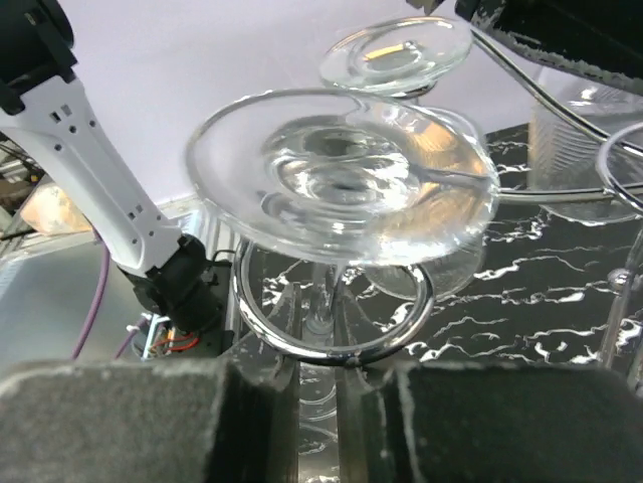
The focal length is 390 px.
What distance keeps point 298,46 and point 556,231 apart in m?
0.451

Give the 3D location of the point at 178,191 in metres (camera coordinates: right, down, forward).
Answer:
(-0.289, -0.106, 0.770)

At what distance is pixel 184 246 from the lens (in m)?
0.447

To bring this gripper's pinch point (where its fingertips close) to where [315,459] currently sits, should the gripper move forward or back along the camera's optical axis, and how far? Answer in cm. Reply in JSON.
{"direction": "forward", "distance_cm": 23.5}

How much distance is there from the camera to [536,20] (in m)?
0.089

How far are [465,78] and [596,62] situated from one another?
2.082 feet

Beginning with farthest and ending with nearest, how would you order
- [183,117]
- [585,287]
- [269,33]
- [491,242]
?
[183,117] → [269,33] → [491,242] → [585,287]

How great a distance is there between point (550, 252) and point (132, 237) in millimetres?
477

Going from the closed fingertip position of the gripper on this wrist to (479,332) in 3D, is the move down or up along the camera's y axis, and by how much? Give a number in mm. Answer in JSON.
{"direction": "down", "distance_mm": 76}

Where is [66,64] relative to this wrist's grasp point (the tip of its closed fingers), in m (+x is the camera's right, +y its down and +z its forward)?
(-0.197, -0.158, 0.150)

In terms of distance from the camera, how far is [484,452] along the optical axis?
30 mm

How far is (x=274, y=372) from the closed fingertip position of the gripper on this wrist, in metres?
0.078

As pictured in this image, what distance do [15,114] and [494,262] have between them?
0.497 meters

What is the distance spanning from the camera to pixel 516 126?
2.192ft

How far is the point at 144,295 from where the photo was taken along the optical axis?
1.463ft

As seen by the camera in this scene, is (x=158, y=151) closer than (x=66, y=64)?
No

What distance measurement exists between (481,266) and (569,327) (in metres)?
0.118

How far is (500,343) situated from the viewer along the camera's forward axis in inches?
16.39

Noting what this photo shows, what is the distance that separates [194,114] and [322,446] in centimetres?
54.6

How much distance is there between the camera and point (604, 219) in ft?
1.612

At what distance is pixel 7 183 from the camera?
103.0 cm

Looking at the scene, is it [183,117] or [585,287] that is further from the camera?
[183,117]

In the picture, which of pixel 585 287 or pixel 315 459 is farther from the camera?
pixel 585 287

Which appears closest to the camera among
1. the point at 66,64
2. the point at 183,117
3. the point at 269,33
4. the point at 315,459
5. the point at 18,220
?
the point at 66,64

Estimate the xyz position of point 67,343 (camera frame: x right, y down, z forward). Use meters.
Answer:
(-0.385, 0.146, 0.581)

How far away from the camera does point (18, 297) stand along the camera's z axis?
695mm

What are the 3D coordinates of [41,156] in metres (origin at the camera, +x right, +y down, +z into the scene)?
(-0.230, -0.072, 0.315)
